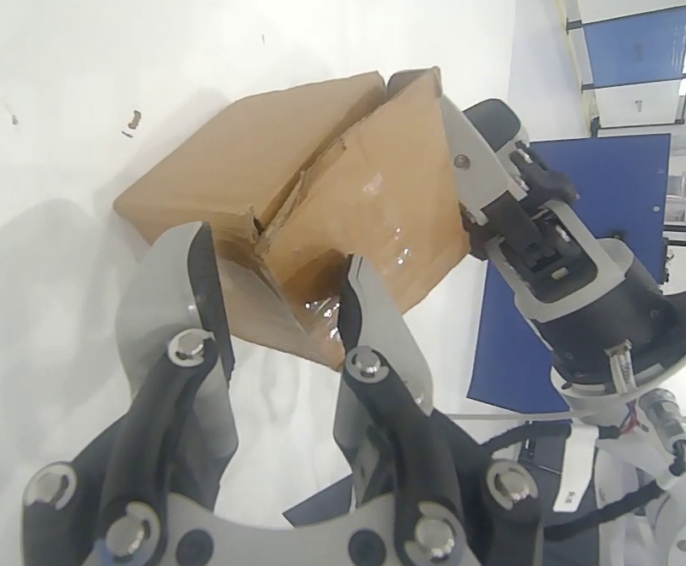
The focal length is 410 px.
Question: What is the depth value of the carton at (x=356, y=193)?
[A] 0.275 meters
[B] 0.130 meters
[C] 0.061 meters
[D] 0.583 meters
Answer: B

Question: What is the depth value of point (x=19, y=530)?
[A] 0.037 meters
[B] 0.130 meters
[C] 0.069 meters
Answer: B

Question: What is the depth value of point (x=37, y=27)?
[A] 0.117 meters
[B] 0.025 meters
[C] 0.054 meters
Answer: A

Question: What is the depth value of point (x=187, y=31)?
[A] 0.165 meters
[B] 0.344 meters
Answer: A

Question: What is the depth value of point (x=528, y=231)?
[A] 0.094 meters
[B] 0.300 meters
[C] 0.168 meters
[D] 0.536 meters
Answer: C

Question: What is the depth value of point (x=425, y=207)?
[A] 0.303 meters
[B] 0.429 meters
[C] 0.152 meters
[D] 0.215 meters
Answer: C

